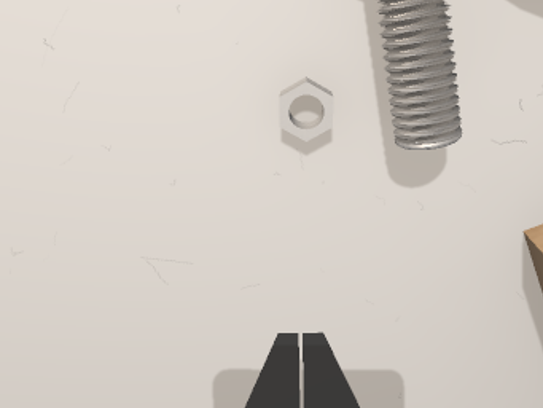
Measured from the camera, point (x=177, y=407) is 17 centimetres away.
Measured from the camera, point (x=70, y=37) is 13 centimetres away.
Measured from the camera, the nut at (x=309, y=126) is 13 centimetres away.
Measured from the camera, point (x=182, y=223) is 15 centimetres away.
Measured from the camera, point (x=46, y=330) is 17 centimetres away.
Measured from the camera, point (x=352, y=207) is 15 centimetres away.
